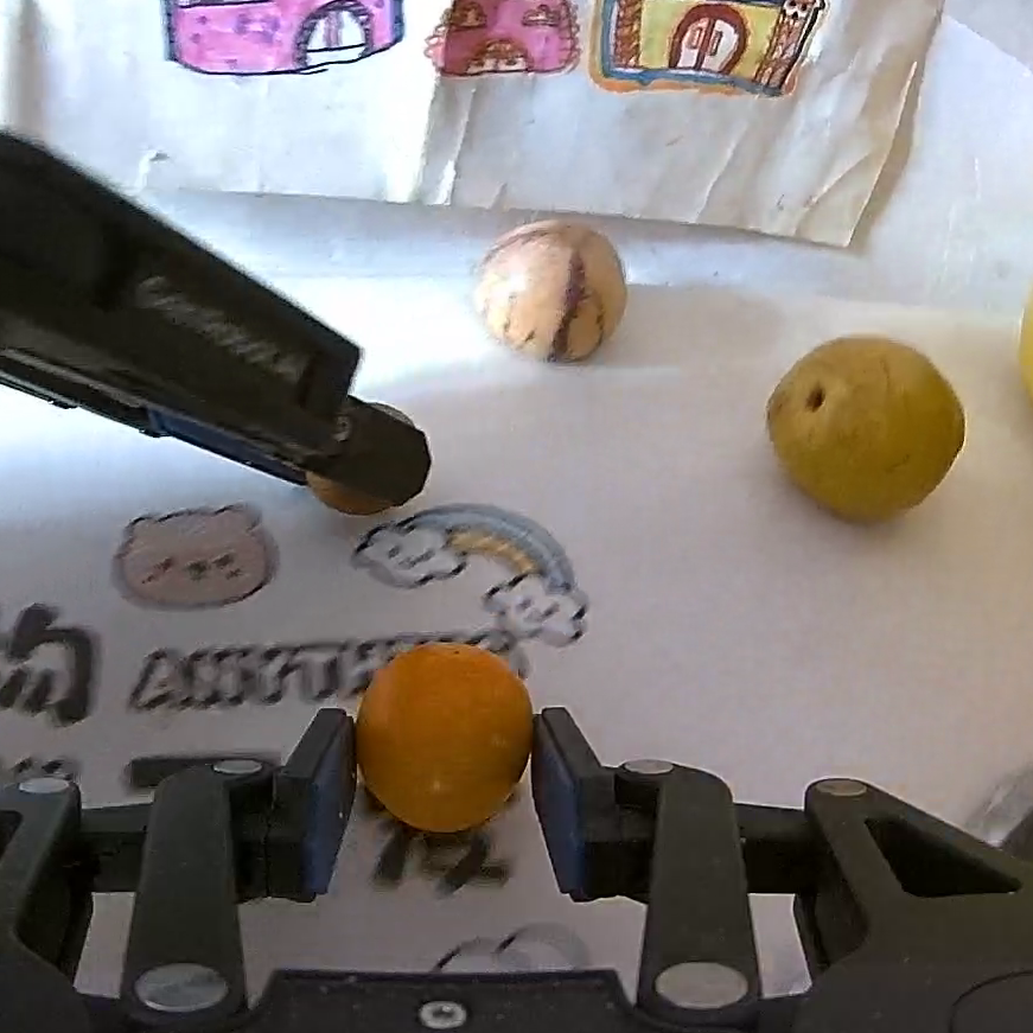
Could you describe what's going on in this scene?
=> A black gripper is holding a round orange fruit above a white surface printed with cartoon pictures and lettering. Other round fruits sit on the surface, including a pale one with dark stripes and a yellow-green one. A second black arm reaches in from the left, and a creased sheet with colourful little buildings lies at the top.
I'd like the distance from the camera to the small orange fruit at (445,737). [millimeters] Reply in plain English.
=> The photo places the small orange fruit at (445,737) at a depth of 128 mm.
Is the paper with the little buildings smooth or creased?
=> Creased
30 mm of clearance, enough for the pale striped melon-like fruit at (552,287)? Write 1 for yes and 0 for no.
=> 0
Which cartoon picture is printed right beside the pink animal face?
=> A rainbow with clouds
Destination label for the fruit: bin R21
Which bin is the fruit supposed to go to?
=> The fruit should go to bin R21.
